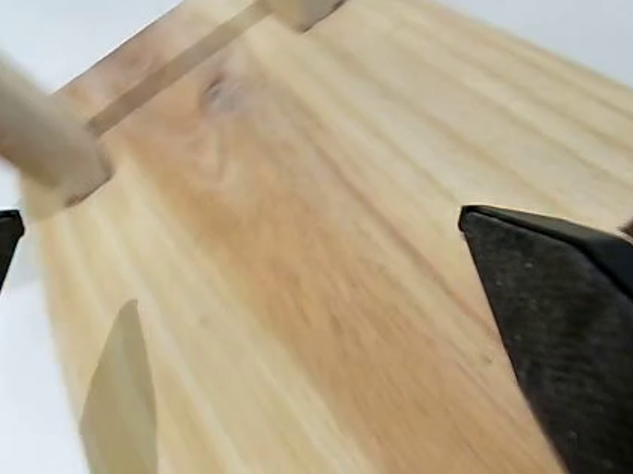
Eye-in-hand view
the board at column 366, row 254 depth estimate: 12 cm.
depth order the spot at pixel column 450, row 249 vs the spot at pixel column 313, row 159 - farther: The spot at pixel column 313, row 159.
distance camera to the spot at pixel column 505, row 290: 9 cm.
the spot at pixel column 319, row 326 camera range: 11 cm.
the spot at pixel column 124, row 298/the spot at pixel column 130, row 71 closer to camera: The spot at pixel column 124, row 298.
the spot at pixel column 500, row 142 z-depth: 12 cm.
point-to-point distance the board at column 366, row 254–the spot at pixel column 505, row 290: 4 cm.
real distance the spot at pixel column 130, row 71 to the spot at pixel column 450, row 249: 14 cm.
